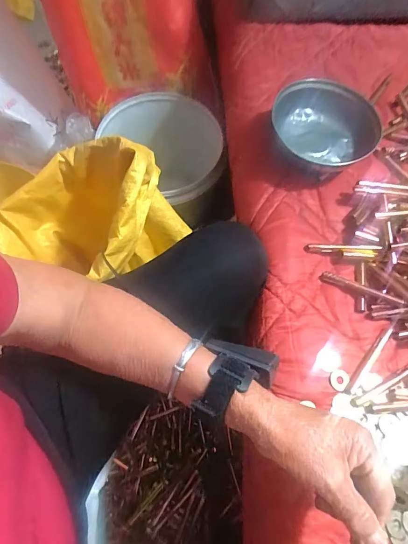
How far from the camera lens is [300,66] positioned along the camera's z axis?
1.872ft

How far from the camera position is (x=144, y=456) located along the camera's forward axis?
653 mm

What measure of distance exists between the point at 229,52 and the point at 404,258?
0.427 metres

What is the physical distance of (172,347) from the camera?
0.306 meters

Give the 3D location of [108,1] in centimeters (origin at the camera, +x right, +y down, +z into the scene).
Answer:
(-18.2, -51.7, 66.2)

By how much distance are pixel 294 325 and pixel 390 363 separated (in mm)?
113

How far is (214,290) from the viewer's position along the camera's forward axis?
1.335ft

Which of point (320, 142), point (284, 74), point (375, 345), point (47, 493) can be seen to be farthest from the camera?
point (284, 74)

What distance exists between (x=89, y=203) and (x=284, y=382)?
0.448 meters

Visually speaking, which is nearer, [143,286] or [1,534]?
[1,534]

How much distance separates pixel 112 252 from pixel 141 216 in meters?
0.074

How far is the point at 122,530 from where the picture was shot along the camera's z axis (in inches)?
24.28

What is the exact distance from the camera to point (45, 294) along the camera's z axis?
293mm

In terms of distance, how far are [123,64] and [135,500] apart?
882 mm

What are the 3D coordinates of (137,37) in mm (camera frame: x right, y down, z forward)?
(-140, -499, 737)

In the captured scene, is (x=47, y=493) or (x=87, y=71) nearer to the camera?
(x=47, y=493)

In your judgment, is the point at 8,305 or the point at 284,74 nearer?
the point at 8,305

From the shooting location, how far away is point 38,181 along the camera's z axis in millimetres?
541

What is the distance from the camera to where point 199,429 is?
0.692 m

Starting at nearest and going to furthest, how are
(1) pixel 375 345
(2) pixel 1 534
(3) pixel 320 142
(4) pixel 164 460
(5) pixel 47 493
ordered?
(2) pixel 1 534
(5) pixel 47 493
(1) pixel 375 345
(3) pixel 320 142
(4) pixel 164 460

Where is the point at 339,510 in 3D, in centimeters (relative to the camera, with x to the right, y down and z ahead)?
(9.6, 16.9, 24.6)

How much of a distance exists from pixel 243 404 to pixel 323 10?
65.4 cm

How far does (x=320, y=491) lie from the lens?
0.245 m
